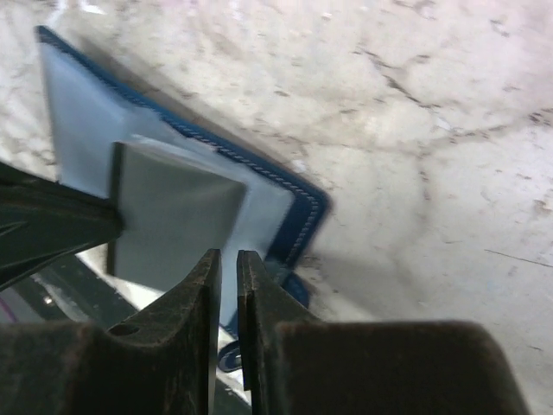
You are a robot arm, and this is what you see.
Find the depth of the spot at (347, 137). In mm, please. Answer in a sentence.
Looking through the camera, the spot at (347, 137) is about 129 mm away.
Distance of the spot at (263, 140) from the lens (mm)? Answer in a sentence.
The spot at (263, 140) is at a depth of 146 mm.
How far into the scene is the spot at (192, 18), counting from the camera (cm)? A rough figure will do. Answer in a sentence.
The range from the camera to the spot at (192, 18) is 14 cm.
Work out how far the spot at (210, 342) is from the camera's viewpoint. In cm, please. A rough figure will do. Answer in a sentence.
The depth of the spot at (210, 342) is 10 cm.
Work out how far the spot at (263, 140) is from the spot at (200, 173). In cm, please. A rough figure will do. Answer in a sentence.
A string stretched from the spot at (263, 140) to the spot at (200, 173) would measure 3 cm.
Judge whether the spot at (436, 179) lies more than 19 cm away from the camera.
no
